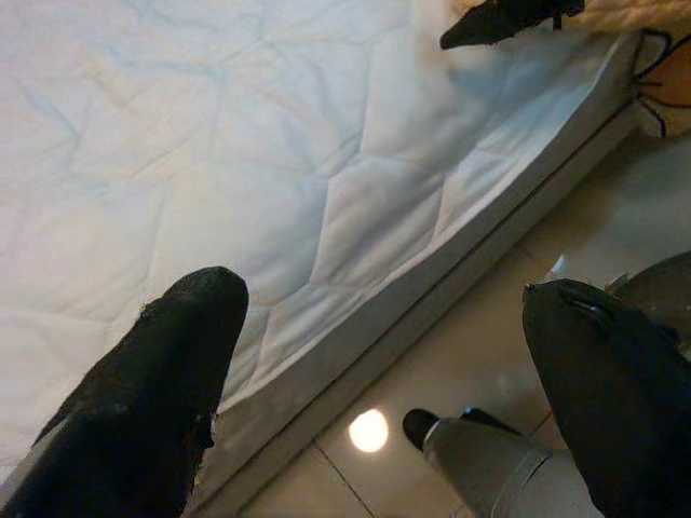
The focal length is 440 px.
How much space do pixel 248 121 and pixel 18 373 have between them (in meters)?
0.246

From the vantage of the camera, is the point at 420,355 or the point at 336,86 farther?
the point at 420,355

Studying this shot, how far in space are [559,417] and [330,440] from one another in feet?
2.533

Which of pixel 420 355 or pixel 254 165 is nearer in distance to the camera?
pixel 254 165

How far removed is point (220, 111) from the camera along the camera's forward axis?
0.345 m

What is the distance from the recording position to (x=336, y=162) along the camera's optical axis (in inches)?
13.21

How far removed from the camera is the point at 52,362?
0.312m

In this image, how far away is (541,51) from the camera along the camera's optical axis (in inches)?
14.12

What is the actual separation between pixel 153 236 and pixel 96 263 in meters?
0.047

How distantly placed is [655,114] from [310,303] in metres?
0.541

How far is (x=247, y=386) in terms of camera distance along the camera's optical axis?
35.9 cm

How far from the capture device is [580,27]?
0.353m

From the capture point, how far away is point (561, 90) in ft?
1.250

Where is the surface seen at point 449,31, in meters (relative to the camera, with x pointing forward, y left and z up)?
(0.317, -0.072, 0.167)

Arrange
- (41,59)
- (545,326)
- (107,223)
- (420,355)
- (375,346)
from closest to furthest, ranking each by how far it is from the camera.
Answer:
(545,326) < (107,223) < (41,59) < (375,346) < (420,355)

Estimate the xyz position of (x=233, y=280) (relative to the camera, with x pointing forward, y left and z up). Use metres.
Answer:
(0.096, 0.025, -0.004)

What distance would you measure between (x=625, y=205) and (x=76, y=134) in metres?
0.926

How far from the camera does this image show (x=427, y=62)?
33.8 centimetres

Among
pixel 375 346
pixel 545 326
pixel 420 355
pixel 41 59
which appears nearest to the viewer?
pixel 545 326

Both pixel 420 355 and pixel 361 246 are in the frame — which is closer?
pixel 361 246

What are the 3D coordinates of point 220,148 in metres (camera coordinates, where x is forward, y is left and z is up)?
(0.337, 0.098, 0.087)

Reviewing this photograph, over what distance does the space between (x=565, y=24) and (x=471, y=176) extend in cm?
13.7

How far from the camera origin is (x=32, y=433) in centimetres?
30.6
